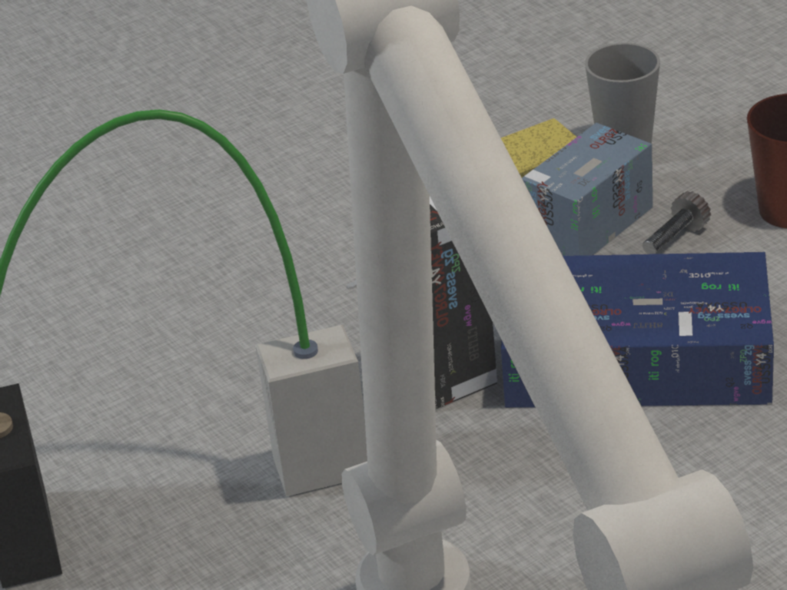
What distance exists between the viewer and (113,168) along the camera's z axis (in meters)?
2.309

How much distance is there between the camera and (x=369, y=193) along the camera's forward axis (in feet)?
4.713

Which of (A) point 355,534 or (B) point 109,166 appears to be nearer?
(A) point 355,534

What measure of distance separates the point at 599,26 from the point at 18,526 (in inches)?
39.51

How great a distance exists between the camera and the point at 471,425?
1.927m

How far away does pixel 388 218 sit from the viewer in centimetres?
144.7

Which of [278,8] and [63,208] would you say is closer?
[63,208]

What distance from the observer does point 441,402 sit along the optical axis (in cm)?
194.6

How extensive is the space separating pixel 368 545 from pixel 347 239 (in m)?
0.548

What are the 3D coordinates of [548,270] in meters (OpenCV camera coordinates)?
(0.090, -0.014, 1.252)

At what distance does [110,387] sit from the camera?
2.013 metres

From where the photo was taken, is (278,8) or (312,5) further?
(278,8)

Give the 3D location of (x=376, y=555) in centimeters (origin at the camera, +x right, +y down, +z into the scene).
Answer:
(-1.4, 20.8, 172.0)

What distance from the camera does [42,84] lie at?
8.077 ft

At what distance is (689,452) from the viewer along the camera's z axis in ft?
6.147

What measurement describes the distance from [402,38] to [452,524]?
49.7 cm

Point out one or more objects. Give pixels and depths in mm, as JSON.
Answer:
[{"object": "box", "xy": [592, 189], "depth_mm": 2068}, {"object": "bolt", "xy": [684, 217], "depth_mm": 2108}]

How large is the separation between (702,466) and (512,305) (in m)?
0.655
